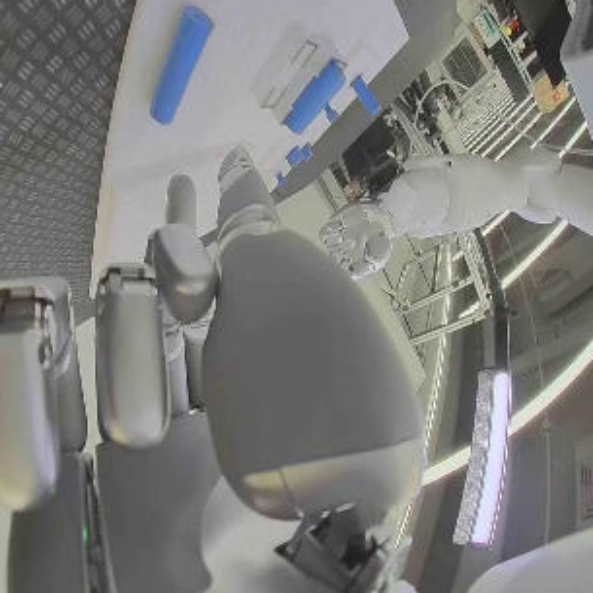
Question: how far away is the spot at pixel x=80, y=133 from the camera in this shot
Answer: 0.096 m

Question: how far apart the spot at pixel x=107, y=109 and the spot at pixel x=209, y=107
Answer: 0.073 m

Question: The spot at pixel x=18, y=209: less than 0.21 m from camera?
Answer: yes

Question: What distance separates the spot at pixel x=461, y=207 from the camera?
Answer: 0.448 m

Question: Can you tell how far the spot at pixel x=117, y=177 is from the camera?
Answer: 0.145 m

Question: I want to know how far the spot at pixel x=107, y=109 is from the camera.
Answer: 0.100 m

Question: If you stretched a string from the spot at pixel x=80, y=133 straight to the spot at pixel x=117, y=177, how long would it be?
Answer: 0.050 m

